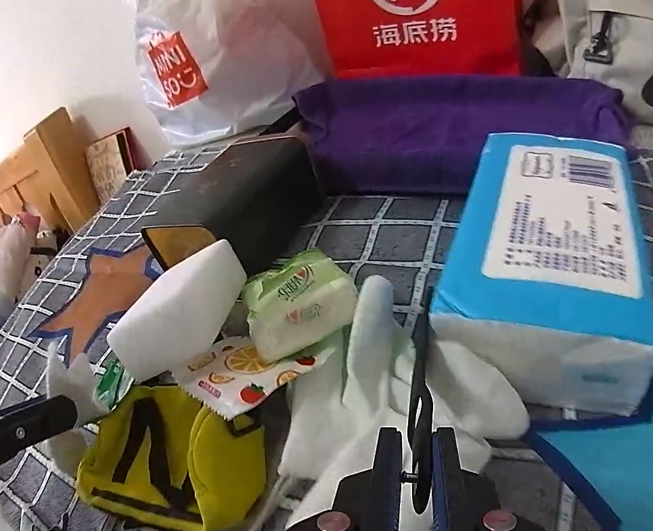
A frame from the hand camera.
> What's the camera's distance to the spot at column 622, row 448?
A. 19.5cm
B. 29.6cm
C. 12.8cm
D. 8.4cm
C
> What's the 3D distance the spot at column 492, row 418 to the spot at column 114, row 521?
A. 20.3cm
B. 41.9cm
A
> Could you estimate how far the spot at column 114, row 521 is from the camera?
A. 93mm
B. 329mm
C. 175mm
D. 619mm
C
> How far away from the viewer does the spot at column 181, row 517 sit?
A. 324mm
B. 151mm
B
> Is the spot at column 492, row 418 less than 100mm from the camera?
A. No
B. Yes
A
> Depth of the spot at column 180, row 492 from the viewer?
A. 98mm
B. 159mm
B
